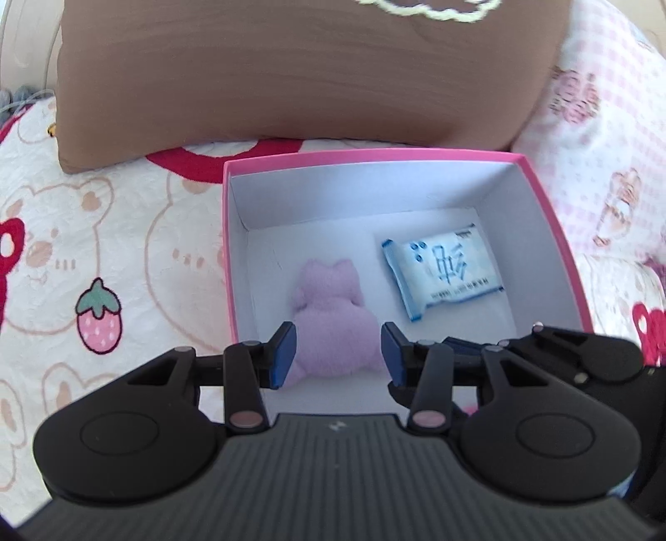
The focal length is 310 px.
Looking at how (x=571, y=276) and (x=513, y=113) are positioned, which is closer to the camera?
(x=571, y=276)

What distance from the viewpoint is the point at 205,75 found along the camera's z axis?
0.820 feet

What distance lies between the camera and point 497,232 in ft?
1.069

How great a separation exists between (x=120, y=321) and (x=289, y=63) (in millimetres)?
302

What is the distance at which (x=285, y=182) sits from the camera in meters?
0.245

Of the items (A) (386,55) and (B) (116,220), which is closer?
(A) (386,55)

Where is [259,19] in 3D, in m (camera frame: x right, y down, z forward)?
(-0.070, -0.220, 0.219)

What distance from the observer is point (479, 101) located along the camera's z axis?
0.291m

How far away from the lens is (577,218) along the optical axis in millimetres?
324

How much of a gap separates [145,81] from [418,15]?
28.0 cm

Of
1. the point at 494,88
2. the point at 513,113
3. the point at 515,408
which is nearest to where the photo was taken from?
the point at 515,408

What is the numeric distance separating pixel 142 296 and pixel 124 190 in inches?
5.39

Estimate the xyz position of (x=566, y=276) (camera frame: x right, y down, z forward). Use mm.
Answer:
(215, 18, 232)

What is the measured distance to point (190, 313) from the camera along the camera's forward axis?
26.6 centimetres

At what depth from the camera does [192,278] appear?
280 mm

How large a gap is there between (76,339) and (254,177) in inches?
9.85

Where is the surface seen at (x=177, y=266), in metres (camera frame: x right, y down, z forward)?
(-0.158, 0.009, 0.281)

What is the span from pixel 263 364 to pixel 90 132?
36.3cm

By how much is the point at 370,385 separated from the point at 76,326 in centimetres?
30.5

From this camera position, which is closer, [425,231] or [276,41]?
[276,41]

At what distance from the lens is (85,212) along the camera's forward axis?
0.916ft

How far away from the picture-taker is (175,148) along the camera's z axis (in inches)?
12.82

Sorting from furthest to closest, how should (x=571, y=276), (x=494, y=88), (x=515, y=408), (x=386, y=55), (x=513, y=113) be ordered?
(x=513, y=113) → (x=494, y=88) → (x=386, y=55) → (x=571, y=276) → (x=515, y=408)
